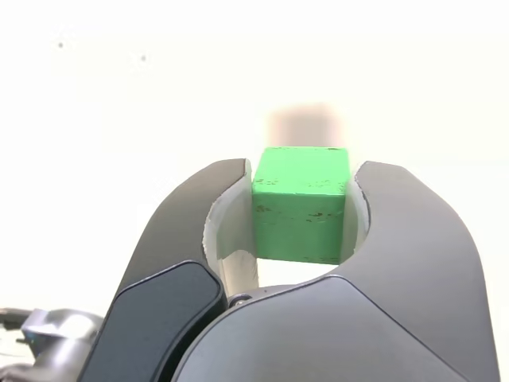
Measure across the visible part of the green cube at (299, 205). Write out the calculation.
True size ≈ 4.6 cm
Edges: (295, 261), (304, 146)
Size in pixels = √((304 − 295)² + (261 − 146)²) = 115 px
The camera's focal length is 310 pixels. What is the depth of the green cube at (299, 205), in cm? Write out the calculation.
Distance = focal length × true size ÷ size in pixels = 310 × 4.6 ÷ 115 = 12.4 cm
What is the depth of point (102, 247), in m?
0.327
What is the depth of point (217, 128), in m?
0.241
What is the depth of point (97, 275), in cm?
35.3
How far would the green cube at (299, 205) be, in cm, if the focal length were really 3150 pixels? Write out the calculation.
Distance = focal length × true size ÷ size in pixels = 3150 × 4.6 ÷ 115 = 126.0 cm
